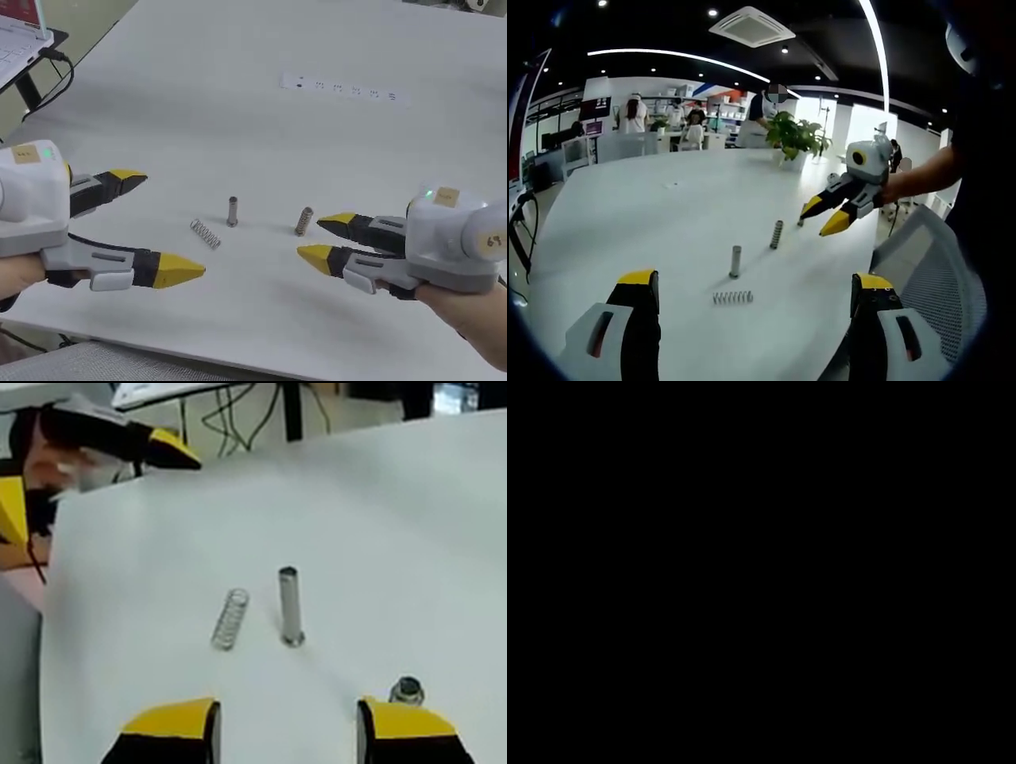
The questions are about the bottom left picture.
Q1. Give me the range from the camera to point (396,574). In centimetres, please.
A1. 31.0 centimetres.

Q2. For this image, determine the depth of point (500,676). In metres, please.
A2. 0.206 metres.

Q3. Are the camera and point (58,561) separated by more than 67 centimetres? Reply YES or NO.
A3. NO.

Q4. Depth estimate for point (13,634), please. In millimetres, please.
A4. 268 millimetres.

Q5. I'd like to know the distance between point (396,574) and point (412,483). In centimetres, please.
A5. 21.2 centimetres.

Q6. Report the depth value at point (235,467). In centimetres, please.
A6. 57.2 centimetres.

